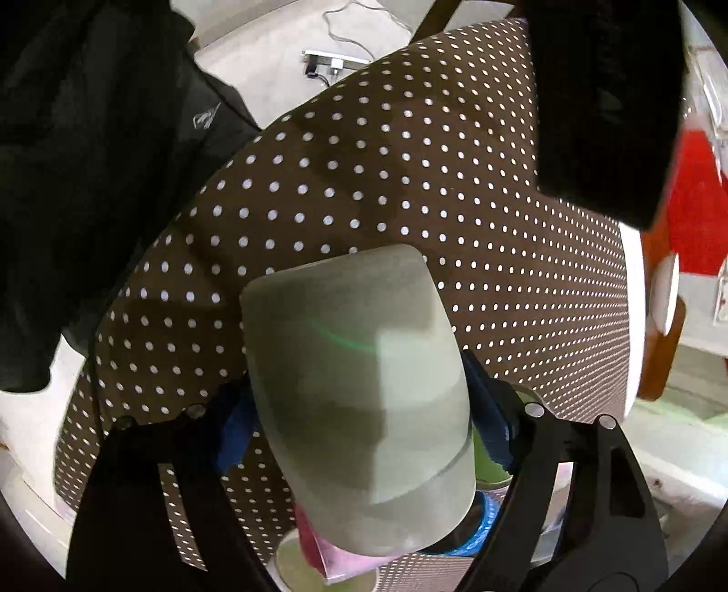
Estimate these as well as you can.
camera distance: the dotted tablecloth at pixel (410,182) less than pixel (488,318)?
yep
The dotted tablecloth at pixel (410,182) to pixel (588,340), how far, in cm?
28 centimeters
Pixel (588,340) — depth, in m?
0.24 meters
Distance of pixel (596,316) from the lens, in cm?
25 centimeters
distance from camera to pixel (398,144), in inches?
6 inches
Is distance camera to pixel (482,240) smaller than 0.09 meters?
nope
